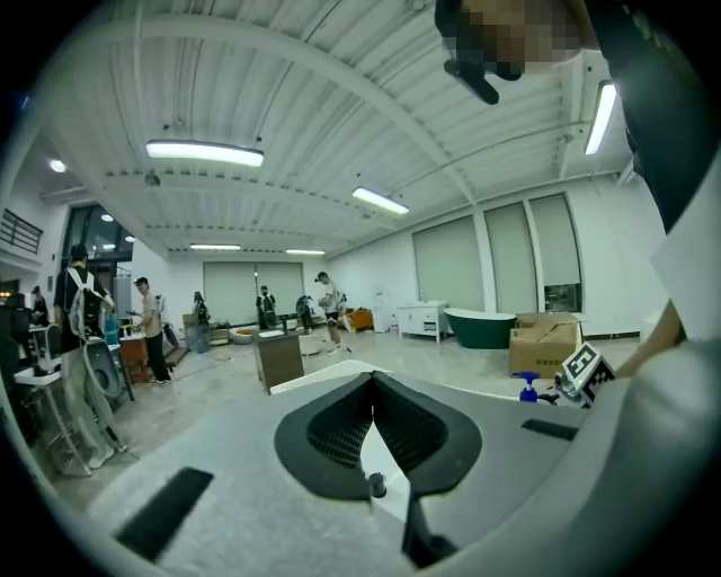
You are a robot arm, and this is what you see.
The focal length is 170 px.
[request] please estimate depth for the surface at (288, 165)
[reply] 1.82 m
[request] please estimate depth for the surface at (395, 193)
[reply] 2.76 m
[request] please estimate depth for the surface at (512, 228)
[reply] 2.51 m
